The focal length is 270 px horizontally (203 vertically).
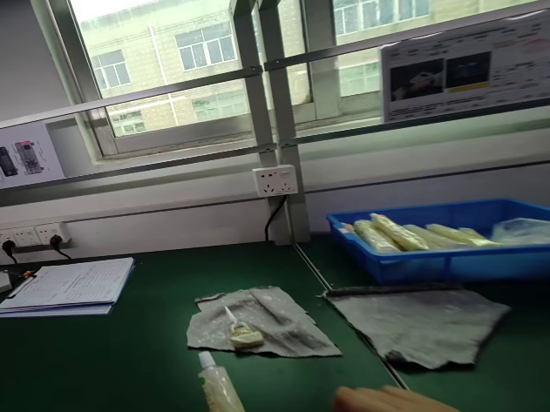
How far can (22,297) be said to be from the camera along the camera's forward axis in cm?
52.3

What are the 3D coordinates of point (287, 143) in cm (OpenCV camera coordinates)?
(2.6, -18.9, 68.3)

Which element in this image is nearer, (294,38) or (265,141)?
(265,141)

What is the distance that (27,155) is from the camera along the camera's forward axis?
1.749 feet

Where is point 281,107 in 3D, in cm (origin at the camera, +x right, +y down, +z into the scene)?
(1.3, -29.1, 64.6)

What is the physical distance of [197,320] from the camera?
0.50 metres

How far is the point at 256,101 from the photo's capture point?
62.3cm

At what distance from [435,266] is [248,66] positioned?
60.4 cm

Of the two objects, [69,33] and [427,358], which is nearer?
[427,358]

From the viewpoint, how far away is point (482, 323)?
54.1cm

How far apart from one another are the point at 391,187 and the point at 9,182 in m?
1.05

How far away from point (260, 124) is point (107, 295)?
0.63 m

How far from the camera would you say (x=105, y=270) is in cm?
65.3

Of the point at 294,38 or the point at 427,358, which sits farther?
the point at 294,38

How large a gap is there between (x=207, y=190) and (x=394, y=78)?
0.50 meters

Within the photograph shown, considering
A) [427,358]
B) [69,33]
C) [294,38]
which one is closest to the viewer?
[427,358]

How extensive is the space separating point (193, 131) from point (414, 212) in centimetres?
60.2

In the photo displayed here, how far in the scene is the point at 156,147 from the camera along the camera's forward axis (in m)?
0.74

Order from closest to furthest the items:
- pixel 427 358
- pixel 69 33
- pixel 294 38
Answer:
pixel 427 358 → pixel 69 33 → pixel 294 38

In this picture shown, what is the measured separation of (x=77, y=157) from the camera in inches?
24.41

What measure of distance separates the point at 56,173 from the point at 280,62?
63.0 cm

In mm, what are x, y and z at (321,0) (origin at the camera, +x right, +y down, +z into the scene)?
(104, -629, 682)

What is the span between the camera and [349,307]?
56.5 cm
